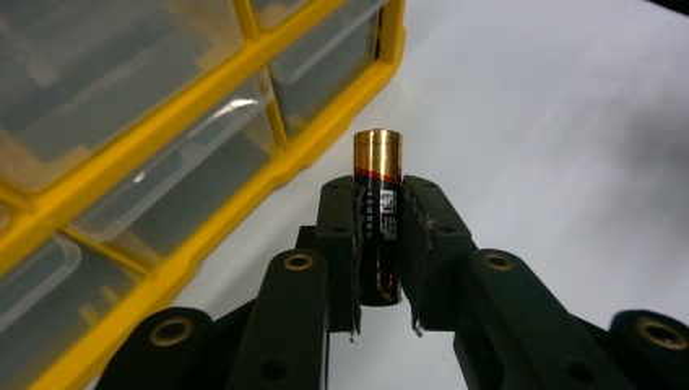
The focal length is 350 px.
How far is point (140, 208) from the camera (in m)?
0.16
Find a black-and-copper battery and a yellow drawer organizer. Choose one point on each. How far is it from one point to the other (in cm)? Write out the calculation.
Black-and-copper battery: pixel (376, 142), depth ≈ 9.3 cm
Yellow drawer organizer: pixel (166, 117), depth ≈ 15.8 cm
Difference in the image plane ≈ 9.0 cm
Depth difference = 15.8 - 9.3 = 6.5 cm
Distance = √(difference in the image plane² + depth difference²) = √(9.0² + 6.5²) = 11.1 cm
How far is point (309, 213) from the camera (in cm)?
26.3
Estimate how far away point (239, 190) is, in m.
0.24
